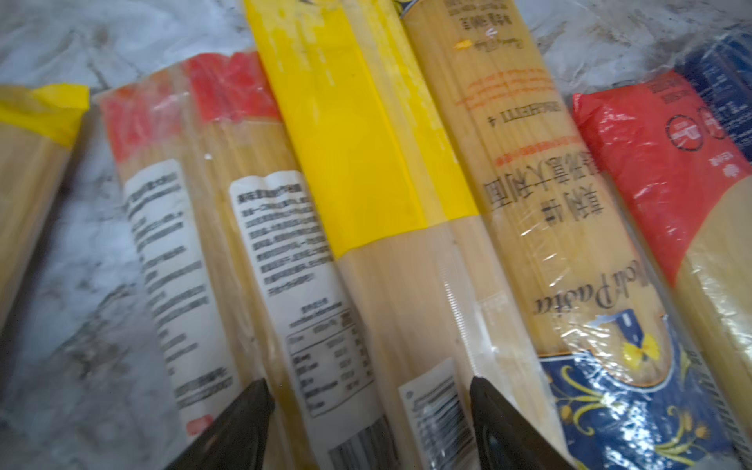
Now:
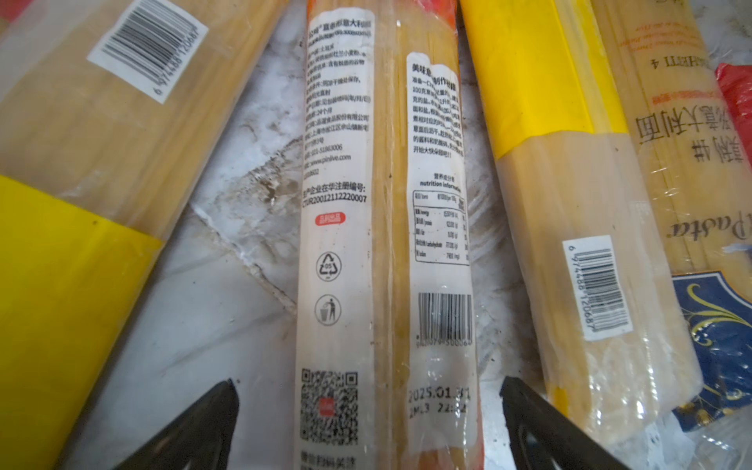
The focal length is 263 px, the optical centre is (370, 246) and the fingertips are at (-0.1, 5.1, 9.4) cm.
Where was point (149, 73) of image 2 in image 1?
out of view
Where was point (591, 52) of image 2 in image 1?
[419, 128]
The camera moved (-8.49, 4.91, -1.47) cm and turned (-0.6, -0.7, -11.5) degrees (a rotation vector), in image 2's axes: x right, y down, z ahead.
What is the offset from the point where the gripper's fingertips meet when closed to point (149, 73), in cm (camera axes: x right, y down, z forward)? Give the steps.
Same point in image 1: out of view, so can't triangulate
Depth by eye ~ 10.3 cm
Right of the camera ~ -8.6 cm
Down from the camera ~ -6.4 cm
From the fingertips = (right, down, depth) - fingertips = (-8.6, -6.4, 10.3) - (-0.1, 5.1, 9.4) = (-8.5, -11.5, 0.9) cm
Would the fingertips close on that exact spot? no
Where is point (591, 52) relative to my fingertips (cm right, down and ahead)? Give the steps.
Same point in image 1: (419, 128)
Lens distortion: small
With the camera's turn undone = (419, 128) rotated by (0.6, 0.7, 11.5) degrees = (446, 137)
Disparity in x = 446 - 591 = -145 px
Pixels from centre = 446 - 370 = 76 px
Depth = (focal length * move right - pixels from centre * move ahead) / disparity = (263 * (-8.49) - 76 * (-1.47)) / (-145) = (-2232.87 - (-111.72)) / (-145) = -2121.15 / (-145) = 14.6 cm
Right of the camera ~ 12.3 cm
Down from the camera ~ -10.1 cm
From the fingertips = (right, down, depth) - fingertips = (12.3, -10.1, 14.6) - (-0.1, 5.1, 9.4) = (12.4, -15.2, 5.2) cm
Would the fingertips close on that exact spot? no
